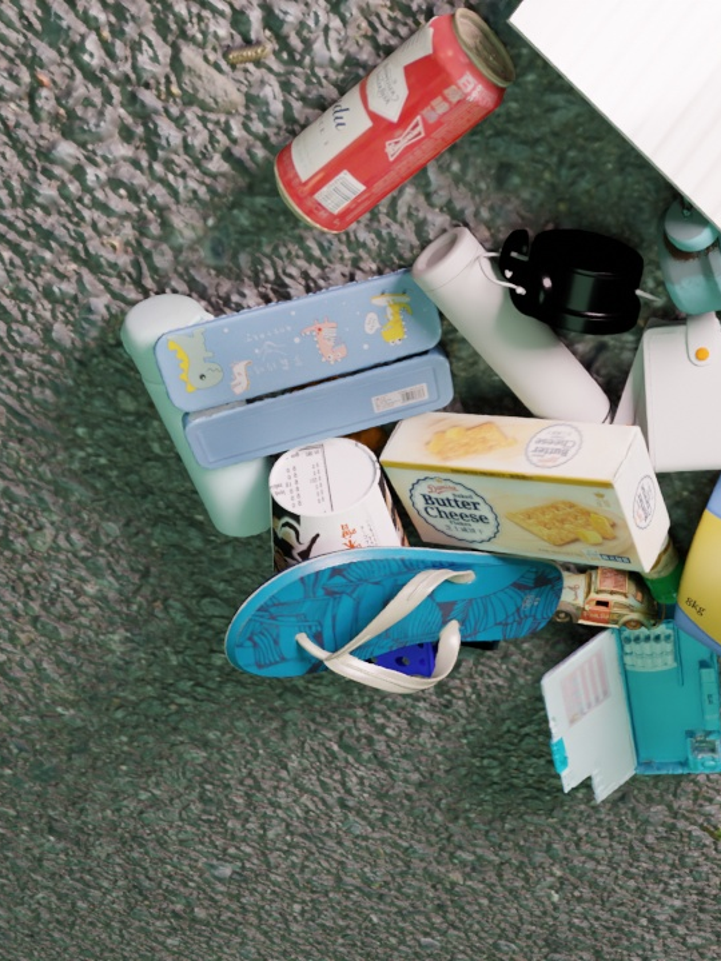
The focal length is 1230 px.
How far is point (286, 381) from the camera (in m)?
0.899
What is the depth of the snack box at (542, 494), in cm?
95.3
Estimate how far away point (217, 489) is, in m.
0.941
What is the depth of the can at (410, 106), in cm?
79.6
